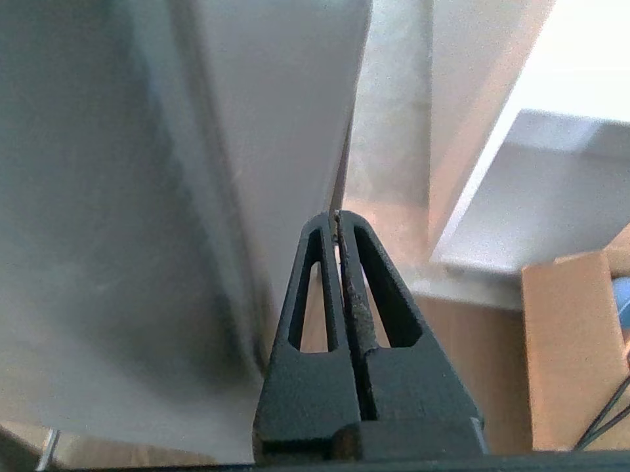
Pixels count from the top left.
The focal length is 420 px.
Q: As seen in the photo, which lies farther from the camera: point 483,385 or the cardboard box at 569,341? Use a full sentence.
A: Of point 483,385 and the cardboard box at 569,341, the one farther from the camera is point 483,385.
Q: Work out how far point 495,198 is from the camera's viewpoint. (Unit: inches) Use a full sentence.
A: In this image, the depth of point 495,198 is roughly 33 in.
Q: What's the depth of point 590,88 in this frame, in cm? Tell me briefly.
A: Looking through the camera, point 590,88 is about 49 cm away.
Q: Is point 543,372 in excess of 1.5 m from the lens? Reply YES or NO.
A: NO
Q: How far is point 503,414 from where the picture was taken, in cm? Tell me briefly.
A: Point 503,414 lies at roughly 73 cm from the camera.
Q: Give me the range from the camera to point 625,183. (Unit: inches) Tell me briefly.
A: From the lens, point 625,183 is about 35 in away.
